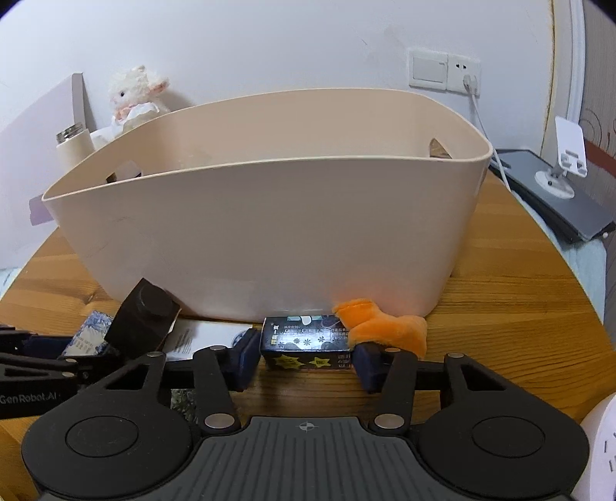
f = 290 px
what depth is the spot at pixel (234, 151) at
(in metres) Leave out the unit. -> 0.296
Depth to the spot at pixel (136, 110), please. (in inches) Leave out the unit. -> 16.8
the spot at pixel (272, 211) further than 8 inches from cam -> No
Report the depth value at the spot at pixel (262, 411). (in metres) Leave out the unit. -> 0.147
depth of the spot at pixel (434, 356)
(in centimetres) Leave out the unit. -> 16.1
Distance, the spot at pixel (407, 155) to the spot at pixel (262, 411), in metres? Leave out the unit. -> 0.251
